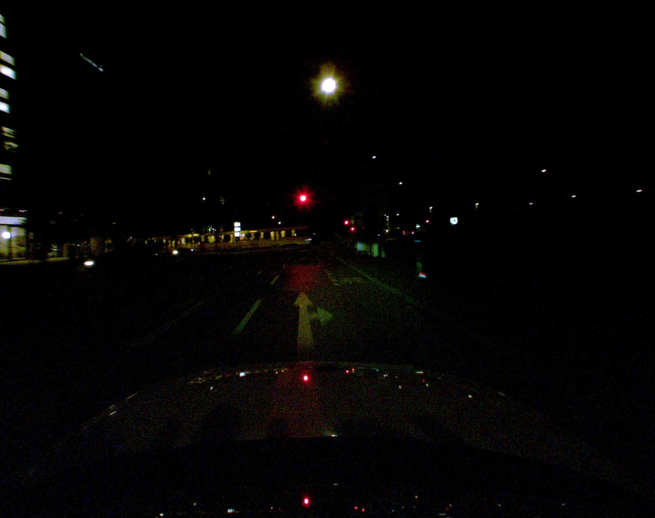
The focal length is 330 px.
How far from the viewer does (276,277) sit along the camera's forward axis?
42.7ft

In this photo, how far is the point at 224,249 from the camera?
5536 centimetres

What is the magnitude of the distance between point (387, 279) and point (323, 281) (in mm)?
2218

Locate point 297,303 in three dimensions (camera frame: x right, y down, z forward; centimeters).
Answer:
(-70, 102, 783)

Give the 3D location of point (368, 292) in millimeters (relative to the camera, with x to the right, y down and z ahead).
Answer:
(1123, 888, 9237)

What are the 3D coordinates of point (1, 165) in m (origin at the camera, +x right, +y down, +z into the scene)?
(-24.22, -6.82, 22.85)

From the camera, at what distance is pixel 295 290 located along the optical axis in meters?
9.64

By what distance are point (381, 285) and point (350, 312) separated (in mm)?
3680

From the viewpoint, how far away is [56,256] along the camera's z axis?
2798 cm

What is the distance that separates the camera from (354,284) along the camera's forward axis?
10744 millimetres

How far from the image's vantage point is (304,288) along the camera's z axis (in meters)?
10.1

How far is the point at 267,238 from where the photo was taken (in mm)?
55081

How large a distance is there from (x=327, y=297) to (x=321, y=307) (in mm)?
1334

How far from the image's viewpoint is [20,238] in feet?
80.6

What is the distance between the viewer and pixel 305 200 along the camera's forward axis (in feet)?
120

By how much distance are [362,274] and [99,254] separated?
25.5m

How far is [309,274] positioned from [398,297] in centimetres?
604
